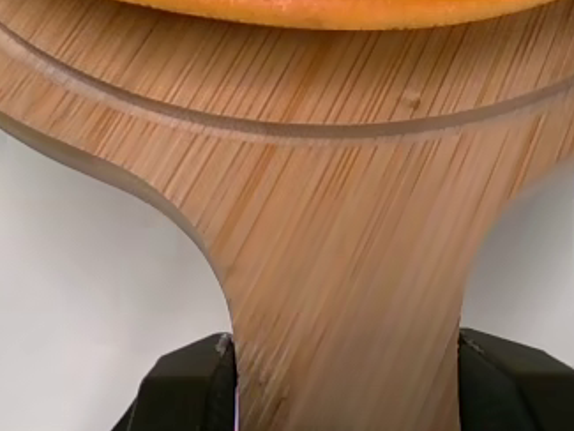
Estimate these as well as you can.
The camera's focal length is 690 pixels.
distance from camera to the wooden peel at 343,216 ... 0.104 meters
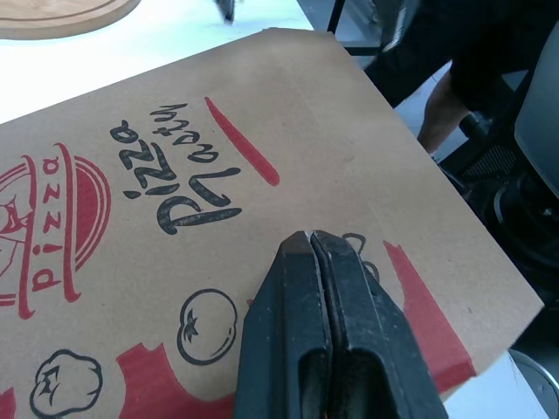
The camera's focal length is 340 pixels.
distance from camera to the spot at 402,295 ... 0.098 meters
